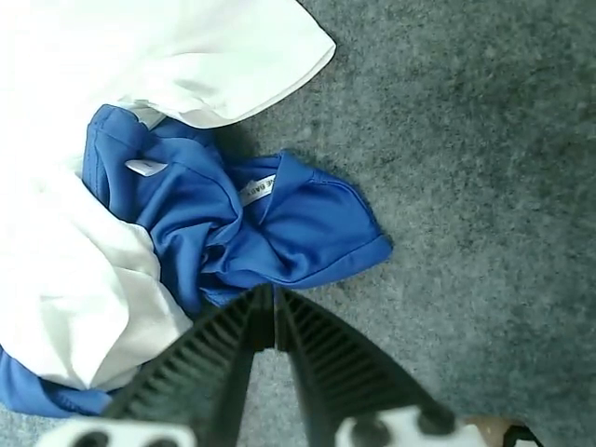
The blue shirt at pixel x=278, y=213 has a depth from the camera of 242 millimeters.
Relative to the camera, the point at x=29, y=418 sits at a depth of 299 millimeters.
The distance from the camera to the point at x=389, y=52 is 233 millimeters.
The range from the camera to the point at x=139, y=28 is 232 millimeters.
The scene depth at the white shirt at pixel x=168, y=56 is 236 millimeters.
The camera's distance to the point at x=361, y=194 comes out to 244 millimeters.
